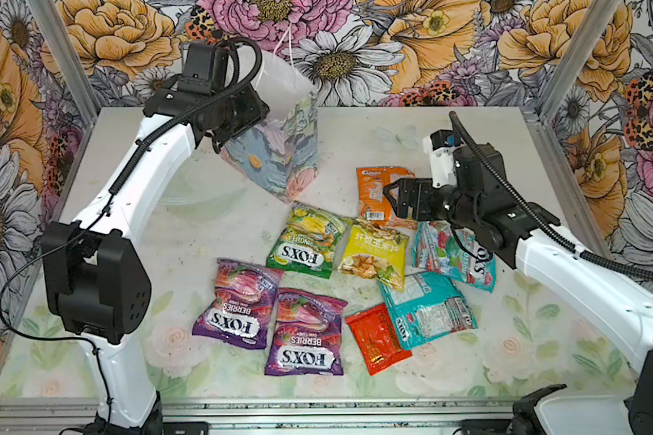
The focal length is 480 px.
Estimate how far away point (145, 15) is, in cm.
106.4
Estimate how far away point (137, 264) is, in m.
0.507
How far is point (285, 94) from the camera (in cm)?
100.5
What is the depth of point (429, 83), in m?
1.221
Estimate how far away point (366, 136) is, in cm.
121.5
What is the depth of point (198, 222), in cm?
102.6
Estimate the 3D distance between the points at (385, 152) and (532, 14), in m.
0.451
